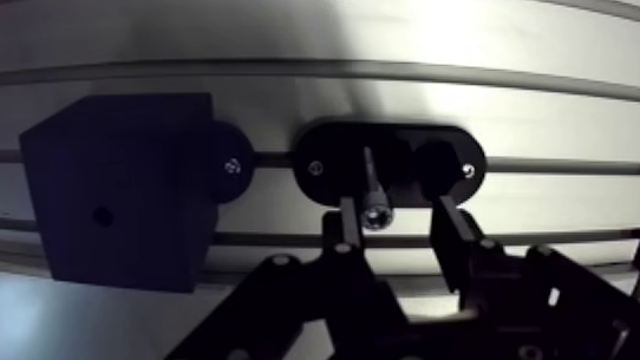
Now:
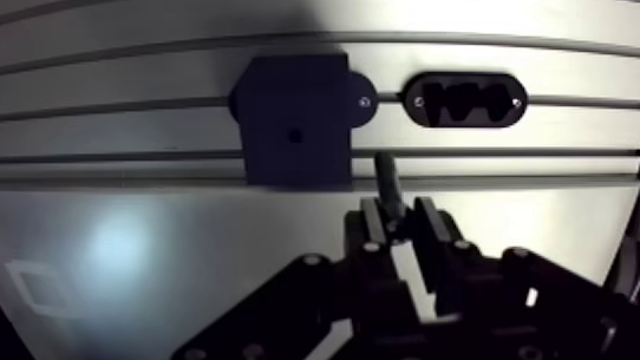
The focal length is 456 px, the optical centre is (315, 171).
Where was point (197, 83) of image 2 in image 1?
[23, 130]
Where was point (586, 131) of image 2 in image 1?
[568, 208]
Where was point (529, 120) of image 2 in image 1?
[488, 195]
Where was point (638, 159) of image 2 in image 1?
[634, 243]
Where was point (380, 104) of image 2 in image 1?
[259, 170]
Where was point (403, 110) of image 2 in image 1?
[294, 179]
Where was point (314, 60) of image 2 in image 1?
[158, 101]
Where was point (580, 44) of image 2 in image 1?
[562, 83]
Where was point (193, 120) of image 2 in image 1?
[22, 181]
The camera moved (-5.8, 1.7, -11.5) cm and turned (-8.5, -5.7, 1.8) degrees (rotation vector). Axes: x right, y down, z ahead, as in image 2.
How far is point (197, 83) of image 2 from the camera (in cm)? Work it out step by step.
In image 1: (23, 130)
Lens distortion: too large to triangulate
Depth ≈ 35.8 cm
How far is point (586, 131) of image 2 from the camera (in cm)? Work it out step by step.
In image 1: (568, 208)
Lens distortion: too large to triangulate
Depth ≈ 35.6 cm
